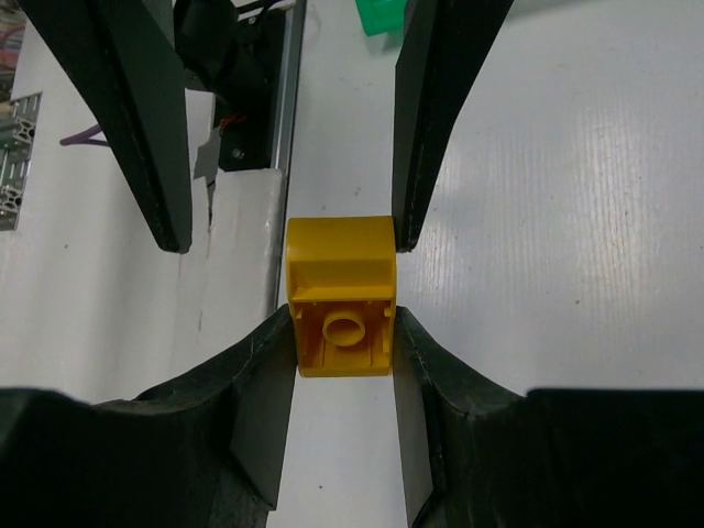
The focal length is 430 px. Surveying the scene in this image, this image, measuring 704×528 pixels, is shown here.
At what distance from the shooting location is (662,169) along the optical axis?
326 millimetres

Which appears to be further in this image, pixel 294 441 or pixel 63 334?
pixel 63 334

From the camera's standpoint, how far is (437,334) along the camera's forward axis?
0.375 meters

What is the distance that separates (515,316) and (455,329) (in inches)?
1.96

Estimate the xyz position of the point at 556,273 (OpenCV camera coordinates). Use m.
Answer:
(0.156, 0.009, 0.344)

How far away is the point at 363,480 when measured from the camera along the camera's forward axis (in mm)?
379

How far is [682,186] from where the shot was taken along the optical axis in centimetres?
31.8

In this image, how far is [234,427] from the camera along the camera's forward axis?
7.4 centimetres

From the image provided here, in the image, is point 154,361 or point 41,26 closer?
point 41,26

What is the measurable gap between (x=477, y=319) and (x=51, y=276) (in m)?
0.614

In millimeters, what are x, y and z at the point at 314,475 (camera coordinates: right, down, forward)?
(-43, 199, 399)

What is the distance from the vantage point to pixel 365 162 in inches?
17.18

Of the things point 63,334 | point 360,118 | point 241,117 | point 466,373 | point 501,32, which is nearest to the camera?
point 466,373

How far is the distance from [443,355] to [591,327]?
10.99 inches

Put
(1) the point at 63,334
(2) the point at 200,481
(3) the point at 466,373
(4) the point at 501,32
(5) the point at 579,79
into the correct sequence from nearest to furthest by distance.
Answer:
(2) the point at 200,481 → (3) the point at 466,373 → (5) the point at 579,79 → (4) the point at 501,32 → (1) the point at 63,334

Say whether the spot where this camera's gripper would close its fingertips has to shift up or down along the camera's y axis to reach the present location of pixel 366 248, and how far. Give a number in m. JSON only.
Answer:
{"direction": "up", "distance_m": 0.022}

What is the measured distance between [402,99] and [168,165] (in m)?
0.064

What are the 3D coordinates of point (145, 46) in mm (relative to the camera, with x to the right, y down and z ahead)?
(-49, -49, 97)

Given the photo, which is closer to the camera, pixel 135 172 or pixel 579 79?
pixel 135 172

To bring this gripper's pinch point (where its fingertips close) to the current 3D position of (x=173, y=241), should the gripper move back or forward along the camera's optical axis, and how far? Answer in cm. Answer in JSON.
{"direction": "back", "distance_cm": 3.3}

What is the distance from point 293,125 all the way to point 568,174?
0.962 feet

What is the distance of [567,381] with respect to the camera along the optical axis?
327 mm

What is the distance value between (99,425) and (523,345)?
344mm

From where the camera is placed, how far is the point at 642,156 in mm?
333

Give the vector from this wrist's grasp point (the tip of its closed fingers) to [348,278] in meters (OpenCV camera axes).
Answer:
(0.002, -0.014, -0.026)

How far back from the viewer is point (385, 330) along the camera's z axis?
138 mm

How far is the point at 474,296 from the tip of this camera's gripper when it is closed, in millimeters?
242
